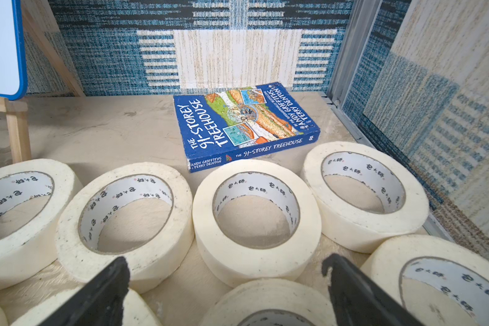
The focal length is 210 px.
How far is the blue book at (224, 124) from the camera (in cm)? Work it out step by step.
True span ≈ 19.5 cm
Endpoints: (181, 134), (301, 107)
Span in pixels = √((301 - 181)² + (134 - 107)²) = 123 px
Depth = focal length · true span / span in pixels = 210 · 19.5 / 123 = 33.3 cm
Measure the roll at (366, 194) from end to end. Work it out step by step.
True span ≈ 11.5 cm
Endpoints: (345, 142), (384, 239)
Span in pixels = √((384 - 345)² + (239 - 142)²) = 105 px
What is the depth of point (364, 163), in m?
0.25
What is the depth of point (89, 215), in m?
0.20
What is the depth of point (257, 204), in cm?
24.0
